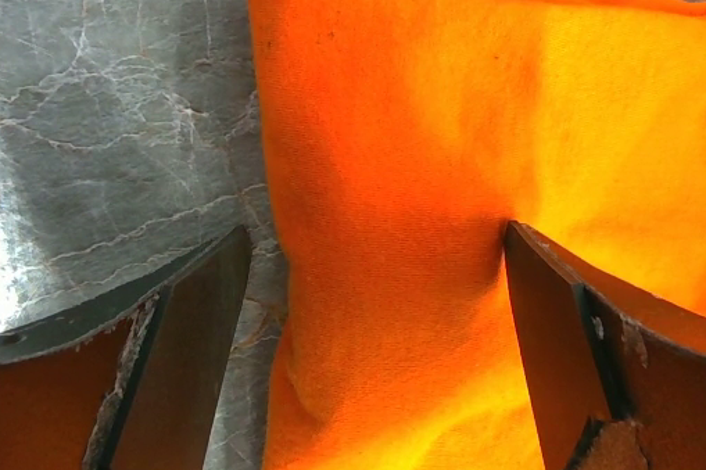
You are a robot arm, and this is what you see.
[request] Do we move right or left to line up with the orange cloth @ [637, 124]?
(1) right
(2) left
[reply] 1
